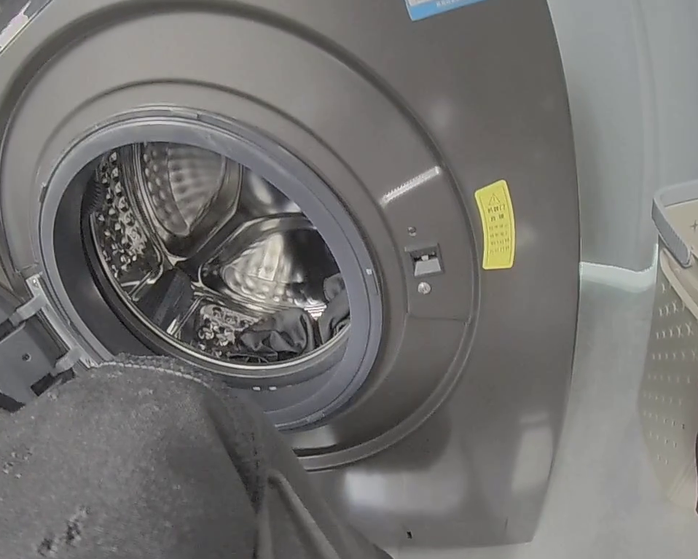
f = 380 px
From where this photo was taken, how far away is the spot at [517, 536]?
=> About 44.0 cm.
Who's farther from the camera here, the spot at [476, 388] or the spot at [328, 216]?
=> Probably the spot at [476, 388].
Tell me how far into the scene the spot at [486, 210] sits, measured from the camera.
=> Depth: 22.5 cm.
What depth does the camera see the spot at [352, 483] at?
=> Looks like 40.2 cm.
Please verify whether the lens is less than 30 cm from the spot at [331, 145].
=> yes
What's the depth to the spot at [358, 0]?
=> I'd say 16.9 cm.
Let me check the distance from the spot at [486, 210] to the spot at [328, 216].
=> The distance is about 9.5 cm.
